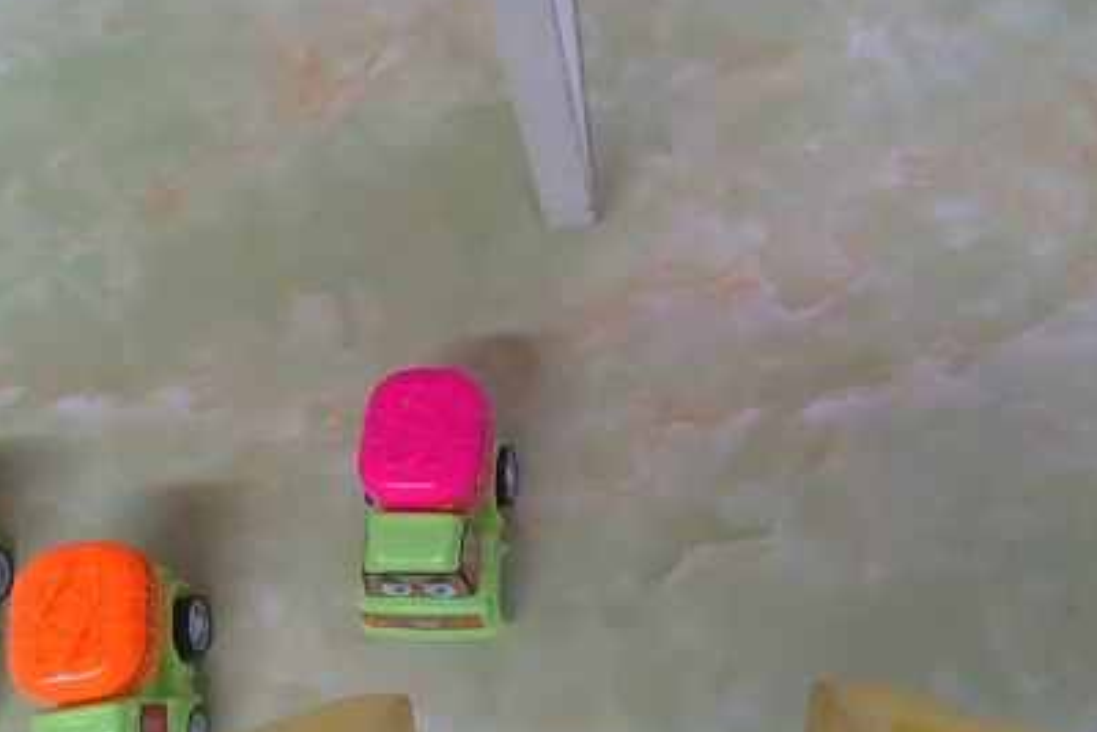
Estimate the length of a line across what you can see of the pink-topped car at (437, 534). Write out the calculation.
Real size ≈ 5.5 cm
Edge pixels: (437, 368), (437, 637)
Size in pixels = 637 − 368 = 269 px
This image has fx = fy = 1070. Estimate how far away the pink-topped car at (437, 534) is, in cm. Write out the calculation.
Distance = focal length × real size ÷ size in pixels = 1070 × 5.5 ÷ 269 = 21.9 cm
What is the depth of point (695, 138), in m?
0.271
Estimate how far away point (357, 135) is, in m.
0.280
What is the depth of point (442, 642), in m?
0.227
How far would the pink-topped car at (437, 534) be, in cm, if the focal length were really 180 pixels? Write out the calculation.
Distance = focal length × real size ÷ size in pixels = 180 × 5.5 ÷ 269 = 3.7 cm
